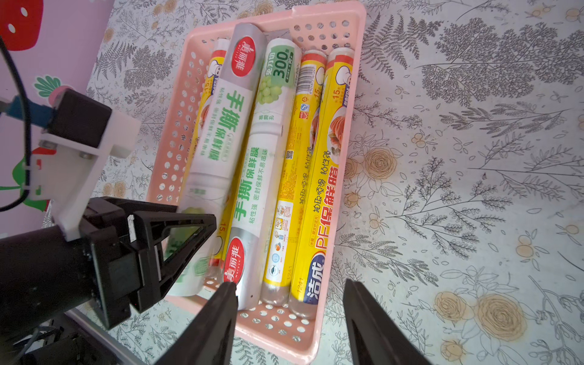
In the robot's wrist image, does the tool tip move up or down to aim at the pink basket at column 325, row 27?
up
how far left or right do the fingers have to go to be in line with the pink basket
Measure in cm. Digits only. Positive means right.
4
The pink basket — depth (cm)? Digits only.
25
